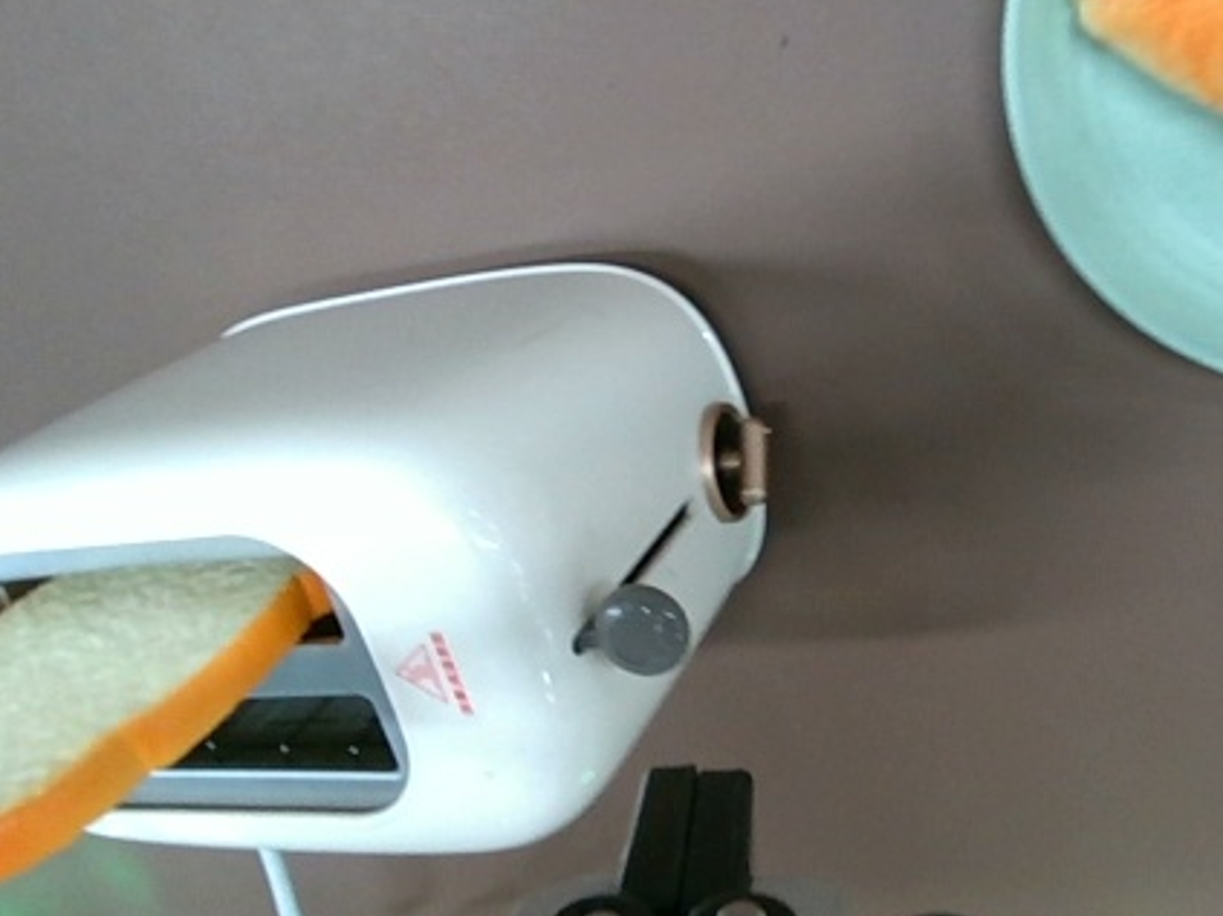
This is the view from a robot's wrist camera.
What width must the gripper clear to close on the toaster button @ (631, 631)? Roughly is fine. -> It measures about 2 cm.
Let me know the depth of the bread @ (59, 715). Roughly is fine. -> 26 cm, roughly.
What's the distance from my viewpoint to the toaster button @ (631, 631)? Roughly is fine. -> The depth is 27 cm.
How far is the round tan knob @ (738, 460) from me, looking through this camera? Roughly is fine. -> It's 36 cm away.
